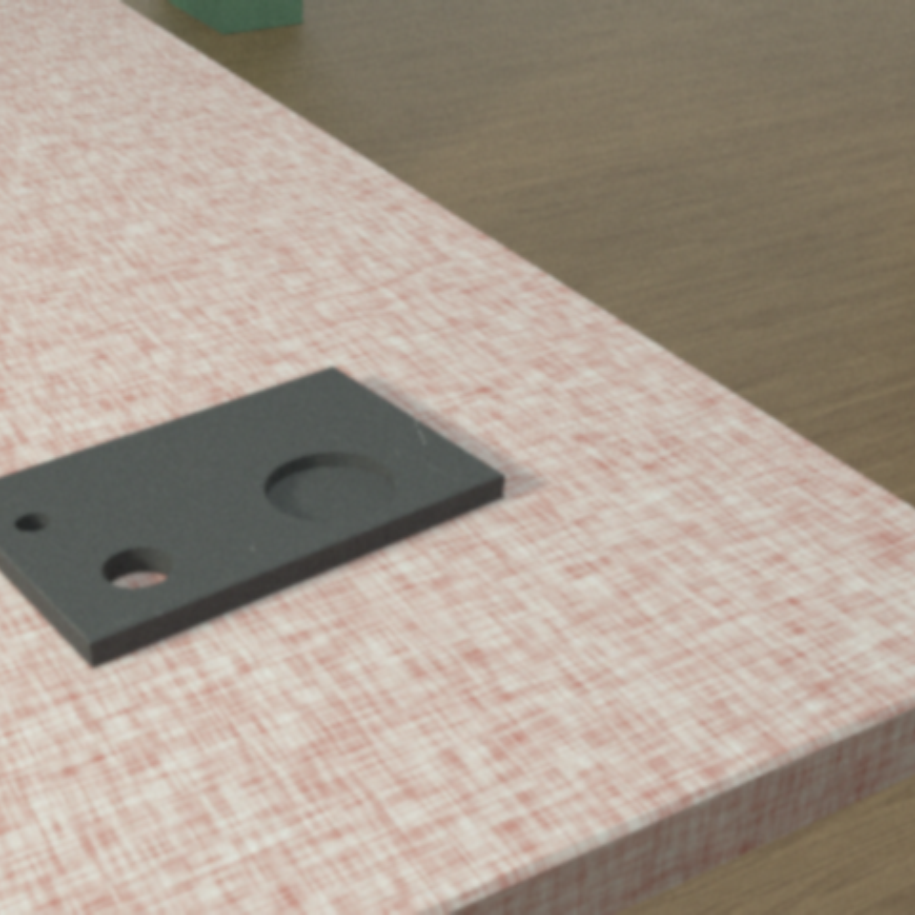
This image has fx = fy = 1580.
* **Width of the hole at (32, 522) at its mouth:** 1.1 centimeters
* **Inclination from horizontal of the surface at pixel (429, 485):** 0 deg
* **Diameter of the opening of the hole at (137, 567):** 2.1 centimeters
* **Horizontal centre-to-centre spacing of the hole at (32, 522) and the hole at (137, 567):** 4.2 centimeters
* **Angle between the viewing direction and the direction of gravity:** 60 deg
